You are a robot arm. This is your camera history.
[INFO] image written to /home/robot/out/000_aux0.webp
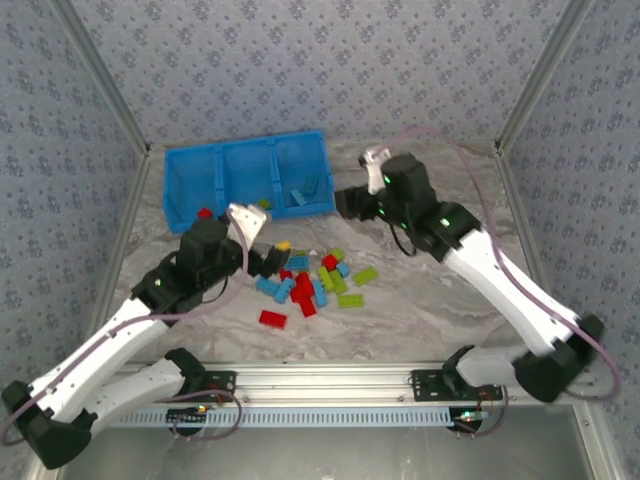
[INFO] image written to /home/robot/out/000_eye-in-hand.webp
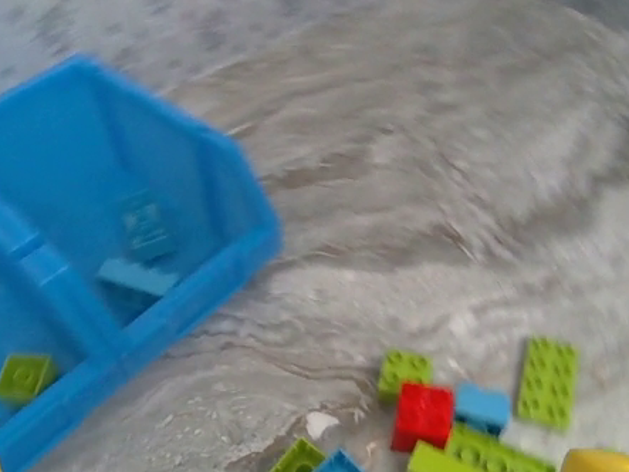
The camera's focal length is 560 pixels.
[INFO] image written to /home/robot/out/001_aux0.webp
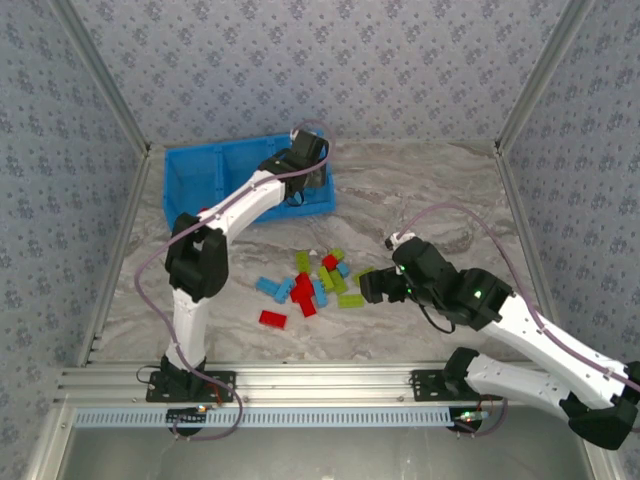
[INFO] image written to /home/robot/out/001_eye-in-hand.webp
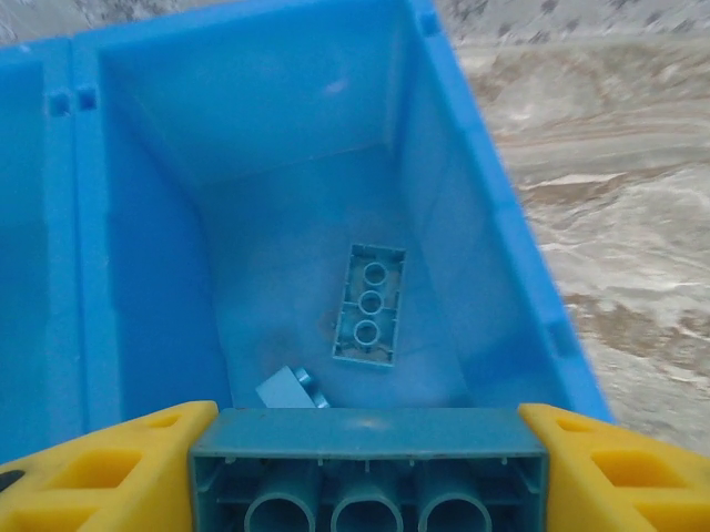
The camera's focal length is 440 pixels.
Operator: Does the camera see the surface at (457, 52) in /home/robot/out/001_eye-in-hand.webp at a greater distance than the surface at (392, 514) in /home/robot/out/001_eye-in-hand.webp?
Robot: Yes.
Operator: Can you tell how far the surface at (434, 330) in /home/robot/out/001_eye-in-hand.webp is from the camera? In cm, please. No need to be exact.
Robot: Approximately 24 centimetres.
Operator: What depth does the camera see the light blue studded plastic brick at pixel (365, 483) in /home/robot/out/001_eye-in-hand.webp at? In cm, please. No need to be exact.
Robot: Approximately 8 centimetres.
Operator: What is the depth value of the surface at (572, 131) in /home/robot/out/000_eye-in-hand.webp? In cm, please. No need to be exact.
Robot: Approximately 57 centimetres.
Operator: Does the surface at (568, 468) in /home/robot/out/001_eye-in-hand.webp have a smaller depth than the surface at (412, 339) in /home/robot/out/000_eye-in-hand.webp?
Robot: Yes.
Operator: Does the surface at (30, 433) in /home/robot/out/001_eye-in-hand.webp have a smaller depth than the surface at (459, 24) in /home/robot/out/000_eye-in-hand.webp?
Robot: Yes.
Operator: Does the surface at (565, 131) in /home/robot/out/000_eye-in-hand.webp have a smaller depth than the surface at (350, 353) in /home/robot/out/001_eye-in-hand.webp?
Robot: No.
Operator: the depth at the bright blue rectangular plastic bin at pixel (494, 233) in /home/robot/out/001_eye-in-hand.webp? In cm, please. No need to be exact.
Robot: Approximately 15 centimetres.
